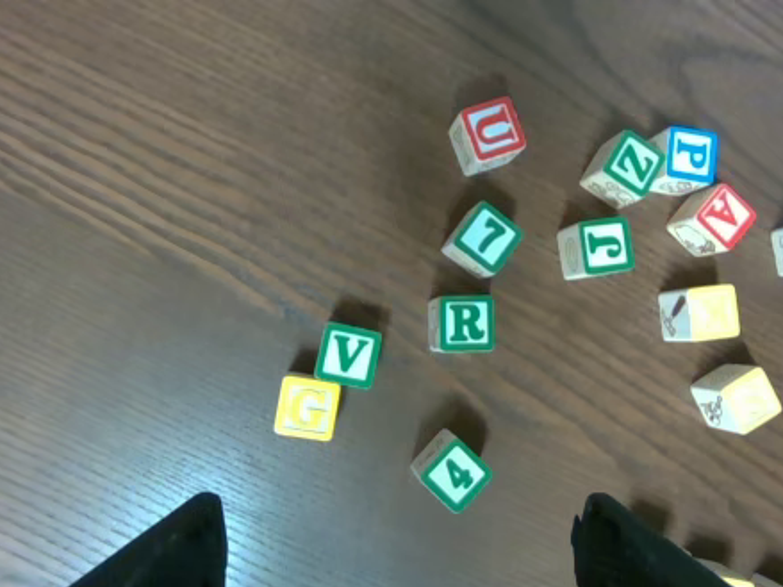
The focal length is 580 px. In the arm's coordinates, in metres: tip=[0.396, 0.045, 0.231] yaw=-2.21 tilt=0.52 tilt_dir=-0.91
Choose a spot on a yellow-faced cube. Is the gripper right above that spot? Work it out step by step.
Yellow-faced cube: pixel (311, 398)
Where the gripper would land: (333, 405)
Offset right in the image ≈ -0.011 m
Offset up in the image ≈ 0.003 m
Image right, in the arm's axes = (cos(yaw), sin(yaw)) = (cos(-2.21), sin(-2.21)) = (-0.597, -0.803)
Image up, in the arm's axes = (-sin(yaw), cos(yaw)) = (0.803, -0.597)
Move = offset right × image right + offset up × image up = -0.011 × (-0.597, -0.803) + 0.003 × (0.803, -0.597) = (0.009, 0.007) m
Target = tip + move = (0.396, 0.045) + (0.009, 0.007) = (0.405, 0.052) m
Distance to move = √(0.009² + 0.007²) = 0.011 m
Lined up (within 0.02 m)? 0.011 < 0.02, so yes
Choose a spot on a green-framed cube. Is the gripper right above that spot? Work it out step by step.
Green-framed cube: pixel (350, 345)
Where the gripper would land: (333, 405)
Offset right in the image ≈ 0.008 m
Offset up in the image ≈ 0.031 m
Image right, in the arm's axes = (cos(yaw), sin(yaw)) = (cos(-2.21), sin(-2.21)) = (-0.597, -0.803)
Image up, in the arm's axes = (-sin(yaw), cos(yaw)) = (0.803, -0.597)
Move = offset right × image right + offset up × image up = 0.008 × (-0.597, -0.803) + 0.031 × (0.803, -0.597) = (0.020, -0.025) m
Target = tip + move = (0.396, 0.045) + (0.020, -0.025) = (0.416, 0.020) m
Distance to move = √(0.020² + (-0.025)²) = 0.032 m
Lined up (within 0.02 m)? 0.032 ≥ 0.02, so no
